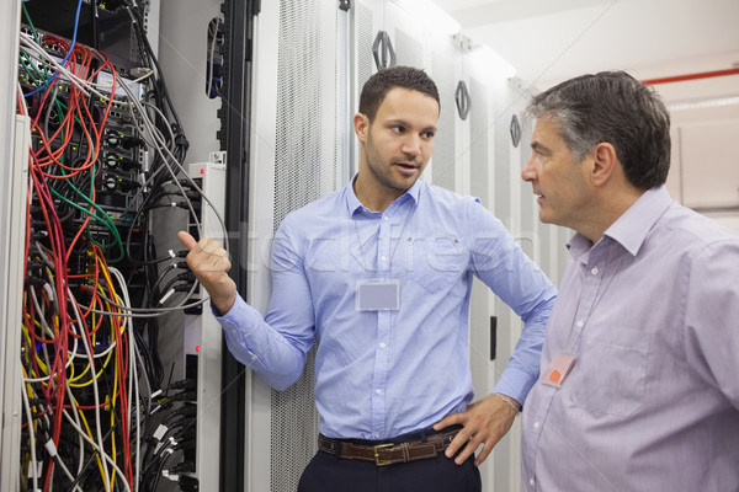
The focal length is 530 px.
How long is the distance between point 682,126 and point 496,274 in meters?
1.58

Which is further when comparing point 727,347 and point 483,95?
point 483,95

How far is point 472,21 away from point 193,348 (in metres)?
1.90

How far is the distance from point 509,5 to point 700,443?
2.25 meters

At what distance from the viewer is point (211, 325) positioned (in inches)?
56.8

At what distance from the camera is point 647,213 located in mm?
948

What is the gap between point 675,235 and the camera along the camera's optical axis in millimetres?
887

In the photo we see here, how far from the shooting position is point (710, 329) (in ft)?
2.53

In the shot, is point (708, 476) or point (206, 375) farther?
point (206, 375)

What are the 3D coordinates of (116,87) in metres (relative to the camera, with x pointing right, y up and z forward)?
(-0.74, 0.46, 1.55)

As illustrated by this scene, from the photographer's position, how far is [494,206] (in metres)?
2.66

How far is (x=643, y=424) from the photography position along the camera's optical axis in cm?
86

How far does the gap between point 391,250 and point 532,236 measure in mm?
1852

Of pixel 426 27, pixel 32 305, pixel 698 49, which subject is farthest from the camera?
pixel 698 49

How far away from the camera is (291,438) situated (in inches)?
62.1

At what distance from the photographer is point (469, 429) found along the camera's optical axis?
1.31m

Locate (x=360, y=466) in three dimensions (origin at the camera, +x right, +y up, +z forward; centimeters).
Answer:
(-2, -53, 127)

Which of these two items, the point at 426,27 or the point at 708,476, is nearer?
the point at 708,476

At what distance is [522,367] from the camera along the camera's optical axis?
4.81 feet

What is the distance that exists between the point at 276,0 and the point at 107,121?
609 millimetres

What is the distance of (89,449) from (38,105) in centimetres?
96

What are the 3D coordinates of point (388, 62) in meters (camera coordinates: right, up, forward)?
(0.07, 0.66, 1.89)

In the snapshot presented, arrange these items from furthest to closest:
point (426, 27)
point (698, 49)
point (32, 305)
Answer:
point (698, 49), point (426, 27), point (32, 305)
